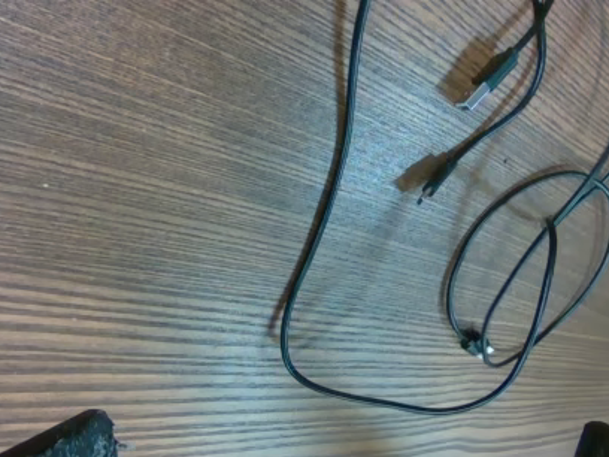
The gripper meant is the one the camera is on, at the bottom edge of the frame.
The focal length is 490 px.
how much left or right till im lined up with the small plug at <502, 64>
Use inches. 2.7 in right to line up with the small plug at <502, 64>.
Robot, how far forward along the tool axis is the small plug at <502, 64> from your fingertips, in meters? Estimated 0.163 m.
